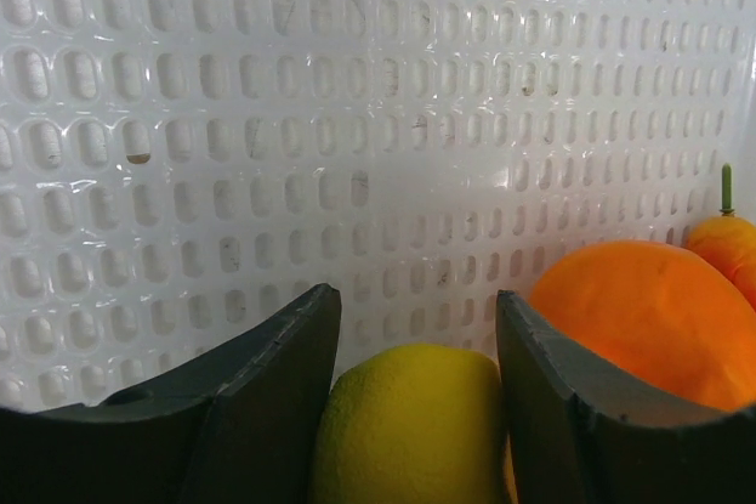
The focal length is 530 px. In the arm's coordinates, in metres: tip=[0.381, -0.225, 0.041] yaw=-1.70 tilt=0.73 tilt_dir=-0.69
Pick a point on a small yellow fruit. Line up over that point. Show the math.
Small yellow fruit: at (411, 439)
Spot straight below the gripper: (414, 298)
Offset right in the picture ≈ -0.019 m
Offset up in the picture ≈ -0.010 m
Picture right, in the arm's axes = (cos(yaw), sin(yaw)) = (cos(-1.70), sin(-1.70)) = (-0.129, -0.992)
Picture up, in the arm's axes = (-sin(yaw), cos(yaw)) = (0.992, -0.129)
Move = offset right × picture right + offset up × picture up = -0.019 × (-0.129, -0.992) + (-0.010) × (0.992, -0.129) = (-0.007, 0.020) m
Target = tip + move = (0.381, -0.225) + (-0.007, 0.020) = (0.374, -0.205) m
Length of the move = √((-0.007)² + 0.020²) = 0.021 m
Lined up before the move (within 0.02 m)? 0.021 ≥ 0.02, so no
